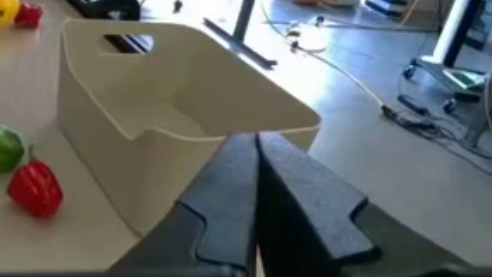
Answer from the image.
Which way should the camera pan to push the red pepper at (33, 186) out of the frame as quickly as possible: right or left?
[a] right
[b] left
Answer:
a
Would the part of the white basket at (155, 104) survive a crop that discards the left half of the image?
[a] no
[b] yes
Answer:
a
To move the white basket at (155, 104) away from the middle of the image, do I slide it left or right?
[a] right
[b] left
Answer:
b
